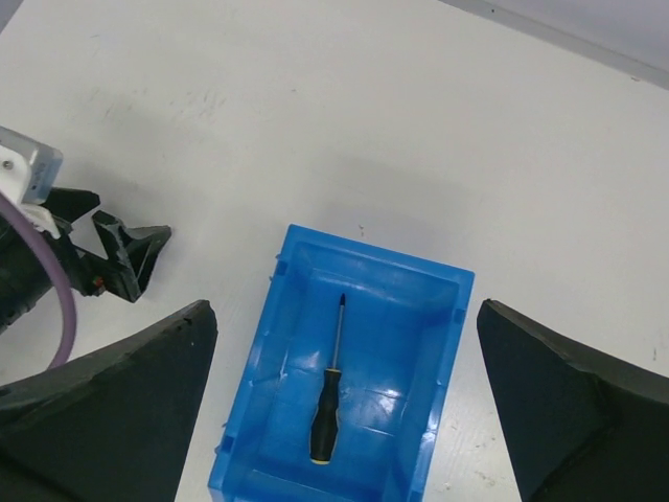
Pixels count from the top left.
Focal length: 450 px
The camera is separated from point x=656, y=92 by 48.5 centimeters.
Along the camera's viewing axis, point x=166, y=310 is 45.4 centimeters out.
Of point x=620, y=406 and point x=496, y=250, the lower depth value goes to point x=620, y=406.
